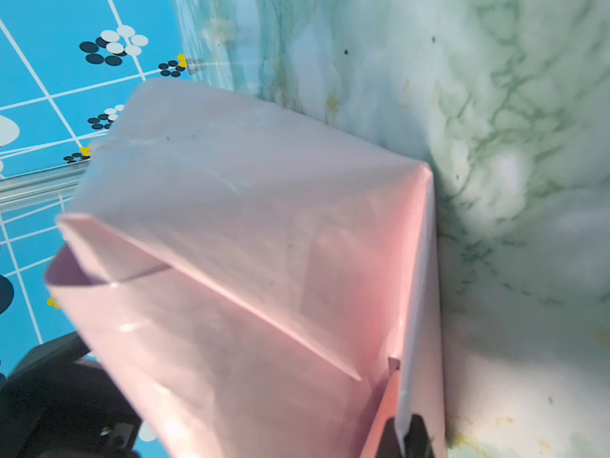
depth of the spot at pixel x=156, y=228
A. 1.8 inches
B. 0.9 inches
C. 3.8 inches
C.
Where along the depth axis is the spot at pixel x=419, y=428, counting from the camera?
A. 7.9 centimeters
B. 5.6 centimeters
A.
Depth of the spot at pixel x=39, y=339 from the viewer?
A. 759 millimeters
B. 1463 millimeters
A.
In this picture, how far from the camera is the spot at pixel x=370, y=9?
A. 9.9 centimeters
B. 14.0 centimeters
A.
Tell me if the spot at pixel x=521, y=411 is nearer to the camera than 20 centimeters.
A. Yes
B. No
A.
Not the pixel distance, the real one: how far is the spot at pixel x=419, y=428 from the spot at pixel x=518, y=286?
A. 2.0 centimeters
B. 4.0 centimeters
B.
